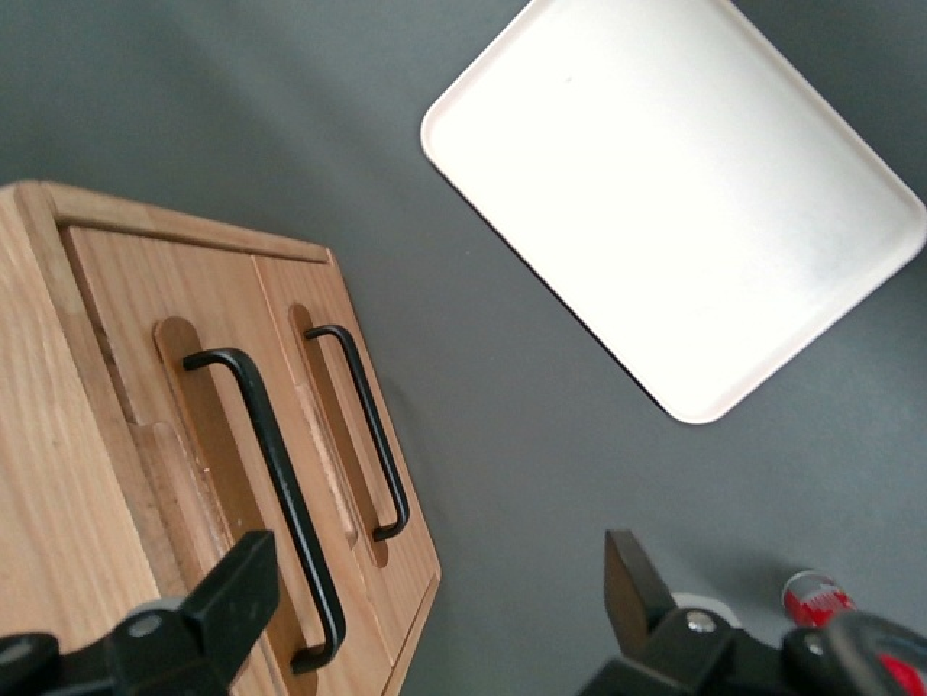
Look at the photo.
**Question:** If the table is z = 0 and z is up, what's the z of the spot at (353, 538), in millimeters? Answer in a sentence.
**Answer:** Its height is 162 millimeters.

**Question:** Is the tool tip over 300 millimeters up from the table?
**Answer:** Yes

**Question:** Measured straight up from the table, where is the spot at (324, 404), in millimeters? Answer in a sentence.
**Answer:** It's 141 millimeters up.

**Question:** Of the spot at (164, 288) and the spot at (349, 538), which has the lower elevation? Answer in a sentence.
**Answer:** It's the spot at (349, 538).

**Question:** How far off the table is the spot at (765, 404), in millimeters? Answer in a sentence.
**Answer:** Its height is 0 millimeters.

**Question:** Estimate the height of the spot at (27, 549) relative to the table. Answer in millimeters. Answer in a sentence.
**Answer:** It's 340 millimeters up.

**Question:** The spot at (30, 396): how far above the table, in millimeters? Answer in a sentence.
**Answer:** Its height is 340 millimeters.

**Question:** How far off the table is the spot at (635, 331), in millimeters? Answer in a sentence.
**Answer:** Its height is 0 millimeters.

